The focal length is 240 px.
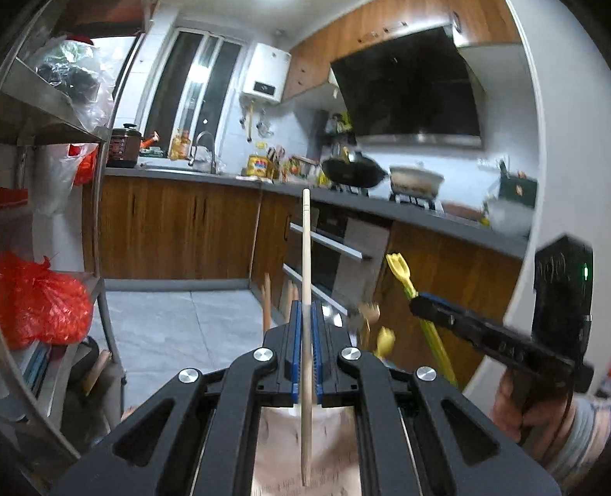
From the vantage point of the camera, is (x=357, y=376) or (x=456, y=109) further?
(x=456, y=109)

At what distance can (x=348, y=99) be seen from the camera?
130.3 centimetres

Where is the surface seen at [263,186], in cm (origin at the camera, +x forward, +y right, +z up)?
(145.9, -26.2, 39.1)

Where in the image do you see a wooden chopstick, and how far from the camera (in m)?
(306, 248), 0.154 m

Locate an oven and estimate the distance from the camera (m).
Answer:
(334, 248), 0.862 m

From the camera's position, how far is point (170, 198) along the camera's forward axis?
124.1cm

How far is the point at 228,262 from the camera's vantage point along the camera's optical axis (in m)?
1.573

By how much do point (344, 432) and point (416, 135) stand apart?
1.367 metres

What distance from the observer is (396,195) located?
3.155 ft

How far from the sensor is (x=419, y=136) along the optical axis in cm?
111.0

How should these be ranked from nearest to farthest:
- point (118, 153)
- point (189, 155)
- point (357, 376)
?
point (357, 376) → point (118, 153) → point (189, 155)

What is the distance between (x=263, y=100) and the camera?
1.743 metres

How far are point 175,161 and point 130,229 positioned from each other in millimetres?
732

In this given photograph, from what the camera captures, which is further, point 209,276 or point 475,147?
point 209,276

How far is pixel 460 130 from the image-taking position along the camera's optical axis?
0.875 meters

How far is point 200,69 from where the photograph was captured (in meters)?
1.534

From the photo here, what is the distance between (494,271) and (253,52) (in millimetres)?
2229

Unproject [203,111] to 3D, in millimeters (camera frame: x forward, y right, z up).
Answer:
(1701, -892, 1199)

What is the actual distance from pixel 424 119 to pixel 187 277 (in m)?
1.710
